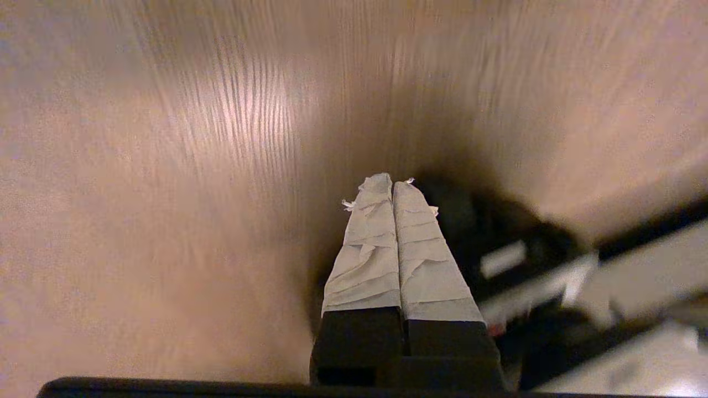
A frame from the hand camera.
[request] Estimate how far from the lens the spot at (151,252) is. [millimeters] Number only.
[reply] 497
[request] Tell which is farther away: the spot at (164,125) or the spot at (450,40).
[reply] spot at (450,40)
[request] So how far is the spot at (164,125) from the spot at (6,191)? [millimeters] Number only.
[reply] 169
